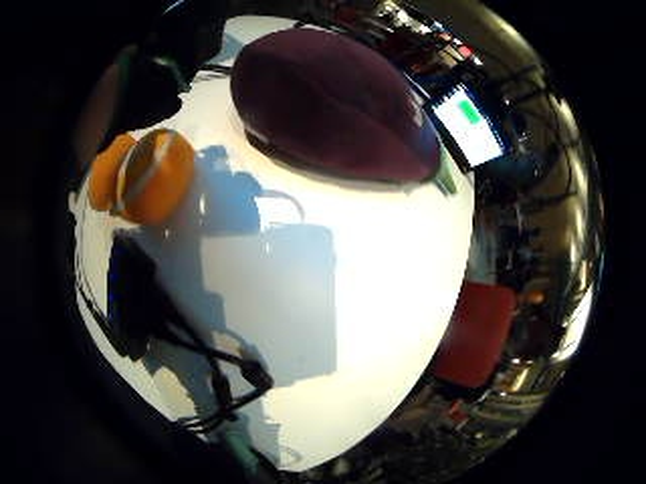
Distance of point (x=449, y=142) relative to point (x=443, y=126) in m?

About 0.027 m.

What is the distance between the camera and point (x=443, y=126) in m?

About 0.153 m.

From where this photo was taken, how far away is point (x=451, y=297) in m?

About 0.146 m.

What's the range from the camera to point (x=449, y=142) in m?

About 0.165 m.

